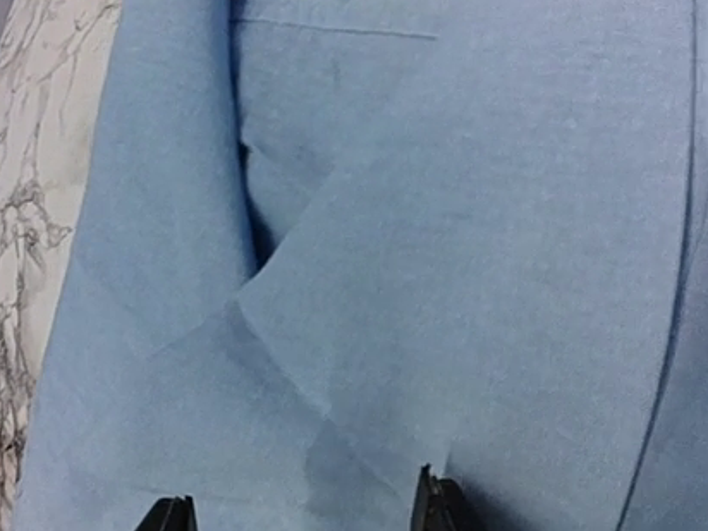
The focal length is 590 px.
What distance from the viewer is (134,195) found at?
0.169m

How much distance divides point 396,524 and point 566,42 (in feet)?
0.325

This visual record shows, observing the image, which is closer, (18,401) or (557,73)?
(557,73)

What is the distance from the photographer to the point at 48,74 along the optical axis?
0.332 meters

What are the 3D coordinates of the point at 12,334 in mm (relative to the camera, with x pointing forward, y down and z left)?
(296, 42, 192)

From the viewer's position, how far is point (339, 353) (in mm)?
125

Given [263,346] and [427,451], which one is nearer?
[427,451]

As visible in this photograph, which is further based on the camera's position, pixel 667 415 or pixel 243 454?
pixel 243 454

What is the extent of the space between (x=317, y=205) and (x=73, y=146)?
0.202 metres

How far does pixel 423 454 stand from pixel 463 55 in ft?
0.258

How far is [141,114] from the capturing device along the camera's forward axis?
0.166m

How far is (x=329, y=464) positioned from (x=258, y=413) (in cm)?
2.3

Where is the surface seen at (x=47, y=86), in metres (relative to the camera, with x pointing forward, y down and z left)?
(0.328, -0.112, 0.193)

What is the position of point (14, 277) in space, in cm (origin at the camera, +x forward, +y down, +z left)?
(30.8, 1.0, 19.8)

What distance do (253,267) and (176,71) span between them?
0.064 meters

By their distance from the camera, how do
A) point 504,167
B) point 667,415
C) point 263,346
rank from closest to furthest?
1. point 667,415
2. point 504,167
3. point 263,346

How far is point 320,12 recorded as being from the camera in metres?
0.141

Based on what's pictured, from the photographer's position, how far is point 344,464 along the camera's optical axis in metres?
0.124

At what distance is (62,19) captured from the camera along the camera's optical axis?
0.337 m

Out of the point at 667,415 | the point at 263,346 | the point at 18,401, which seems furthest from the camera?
the point at 18,401

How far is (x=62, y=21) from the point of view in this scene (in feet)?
1.101

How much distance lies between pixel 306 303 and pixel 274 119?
0.163ft

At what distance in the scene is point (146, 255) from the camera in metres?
0.166
